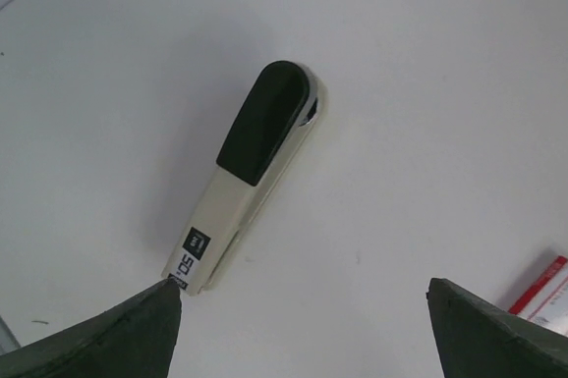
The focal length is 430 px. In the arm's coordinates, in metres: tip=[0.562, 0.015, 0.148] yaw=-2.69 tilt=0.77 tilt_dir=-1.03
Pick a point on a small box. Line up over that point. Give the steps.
Small box: pixel (565, 295)
Where the gripper would land: (322, 243)
Gap right in the image ≈ 0.152 m
Gap up in the image ≈ -0.029 m
Image right, in the arm's axes = (cos(yaw), sin(yaw)) = (cos(-2.69), sin(-2.69)) = (-0.900, -0.436)
Image up, in the arm's axes = (-sin(yaw), cos(yaw)) = (0.436, -0.900)
Move = gap right × image right + gap up × image up = 0.152 × (-0.900, -0.436) + (-0.029) × (0.436, -0.900) = (-0.149, -0.040) m
New position = tip + move = (0.562, 0.015) + (-0.149, -0.040) = (0.413, -0.025) m
Distance to move = √((-0.149)² + (-0.040)²) = 0.154 m
Lined up already (within 0.02 m)? 0.154 ≥ 0.02, so no
